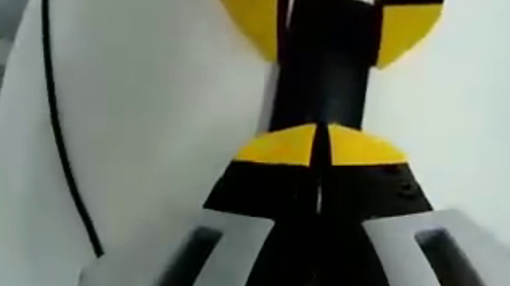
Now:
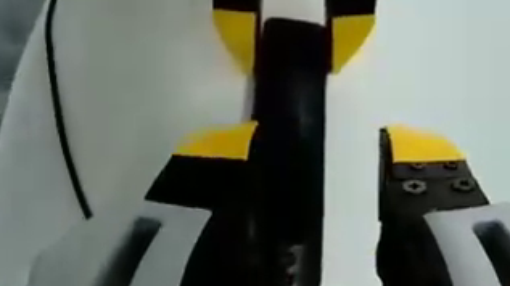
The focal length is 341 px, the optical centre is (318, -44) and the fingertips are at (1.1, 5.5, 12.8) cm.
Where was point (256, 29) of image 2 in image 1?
[281, 12]
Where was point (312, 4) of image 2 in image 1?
out of view
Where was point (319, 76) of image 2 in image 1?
[359, 66]
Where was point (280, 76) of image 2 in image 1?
[311, 59]
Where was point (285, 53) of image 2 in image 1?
[317, 35]
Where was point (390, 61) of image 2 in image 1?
[447, 62]
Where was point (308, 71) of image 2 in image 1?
[345, 55]
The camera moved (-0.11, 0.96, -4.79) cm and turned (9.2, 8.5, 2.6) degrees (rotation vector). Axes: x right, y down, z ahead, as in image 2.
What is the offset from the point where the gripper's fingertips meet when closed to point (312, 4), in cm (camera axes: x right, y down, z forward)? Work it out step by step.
In image 1: out of view, so can't triangulate
Estimated depth ≈ 21.9 cm
Right of the camera = (x − centre x) × depth / focal length = (312 − 318) × 21.9 / 341 = -0.4 cm
Down from the camera = (y − centre y) × depth / focal length = (4 − (-44)) × 21.9 / 341 = 3.1 cm
From the fingertips = (right, down, depth) − fingertips = (-0.4, 3.1, 21.9) − (1.1, 5.5, 12.8) = (-1.5, -2.4, 9.1) cm
Between the fingers? no
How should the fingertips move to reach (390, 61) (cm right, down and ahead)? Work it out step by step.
In image 1: (447, 62)
Lens distortion: large, but it has little effect on this depth
Corrected for the turn = (447, 62) rotated by (-9.2, -8.5, -2.6) degrees = (404, 114)
Disparity in y = 114 − 61 = 53 px
Pixels from centre = 114 − (-44) = 158 px
Depth = (focal length × move down − pixels from centre × move ahead) / disparity = (341 × 0.96 − 158 × (-4.79)) / 53 = (327.36 − (-756.82)) / 53 = 1084.18 / 53 = 20.5 cm
Right of the camera ≈ 4.5 cm
Down from the camera ≈ 6.6 cm
From the fingertips = (right, down, depth) − fingertips = (4.5, 6.6, 20.5) − (1.1, 5.5, 12.8) = (3.4, 1.1, 7.7) cm
Between the fingers? no
